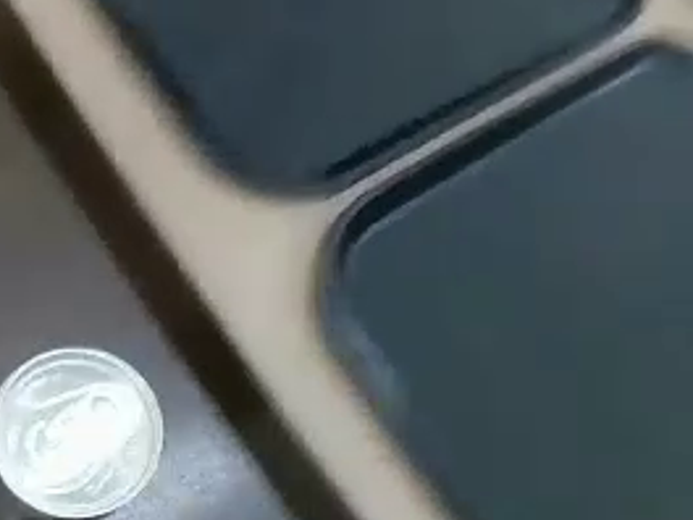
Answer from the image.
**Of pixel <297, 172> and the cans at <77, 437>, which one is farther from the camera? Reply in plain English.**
The more distant is pixel <297, 172>.

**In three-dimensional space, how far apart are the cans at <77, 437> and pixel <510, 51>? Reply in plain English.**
Close to 37.0 centimetres.

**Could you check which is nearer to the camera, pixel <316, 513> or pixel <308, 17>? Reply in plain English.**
Pixel <316, 513>.

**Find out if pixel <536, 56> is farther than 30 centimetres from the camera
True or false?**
True.

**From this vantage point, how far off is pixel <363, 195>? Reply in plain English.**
Somewhere near 47.9 centimetres.

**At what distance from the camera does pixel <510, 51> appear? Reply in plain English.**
I'd estimate 54.8 centimetres.

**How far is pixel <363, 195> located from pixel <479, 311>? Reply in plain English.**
8.3 centimetres

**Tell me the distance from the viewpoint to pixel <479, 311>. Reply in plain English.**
Around 48.2 centimetres.

